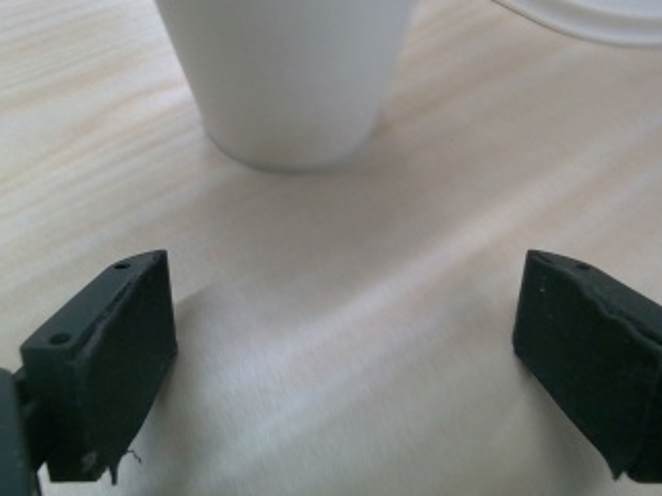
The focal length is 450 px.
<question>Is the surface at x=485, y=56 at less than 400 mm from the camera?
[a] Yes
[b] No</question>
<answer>[a]</answer>
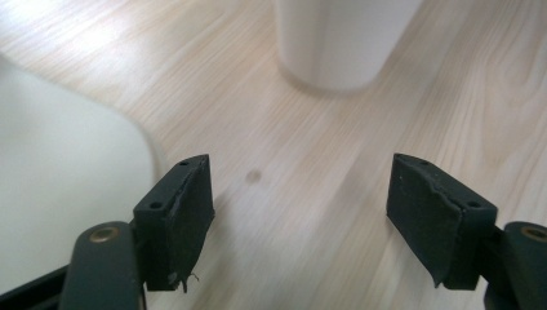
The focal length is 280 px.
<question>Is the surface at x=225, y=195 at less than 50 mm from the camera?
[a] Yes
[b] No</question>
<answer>[b]</answer>
